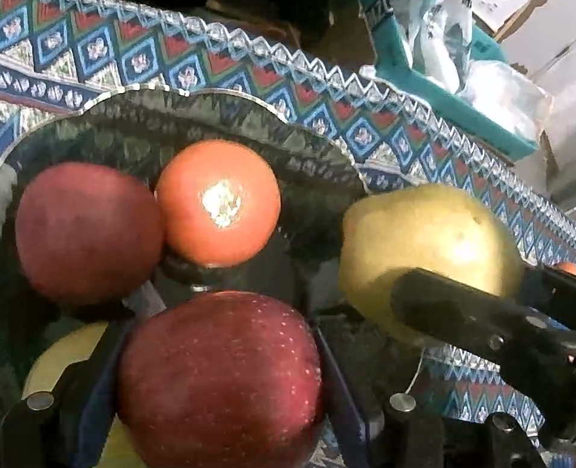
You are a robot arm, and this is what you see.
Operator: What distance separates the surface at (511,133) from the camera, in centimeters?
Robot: The depth is 50 centimeters.
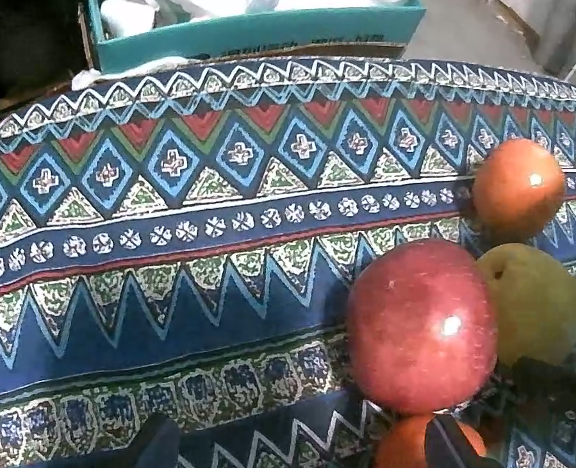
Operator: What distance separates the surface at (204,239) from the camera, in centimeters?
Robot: The depth is 19 centimeters.
